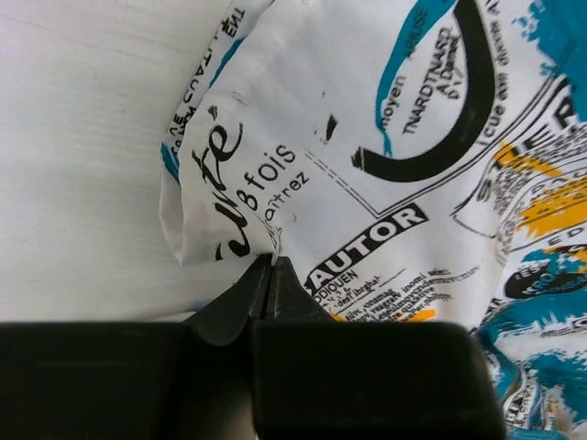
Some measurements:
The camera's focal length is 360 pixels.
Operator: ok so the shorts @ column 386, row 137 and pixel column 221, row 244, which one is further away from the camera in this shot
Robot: Pixel column 221, row 244 is farther.
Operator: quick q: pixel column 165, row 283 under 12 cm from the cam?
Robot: No
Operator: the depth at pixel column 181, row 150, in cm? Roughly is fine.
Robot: 13 cm, roughly.
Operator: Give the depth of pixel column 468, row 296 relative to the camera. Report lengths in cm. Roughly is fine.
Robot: Roughly 15 cm.
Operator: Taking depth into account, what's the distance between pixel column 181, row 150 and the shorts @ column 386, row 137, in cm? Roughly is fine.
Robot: Close to 7 cm.
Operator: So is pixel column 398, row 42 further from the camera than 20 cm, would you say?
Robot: No
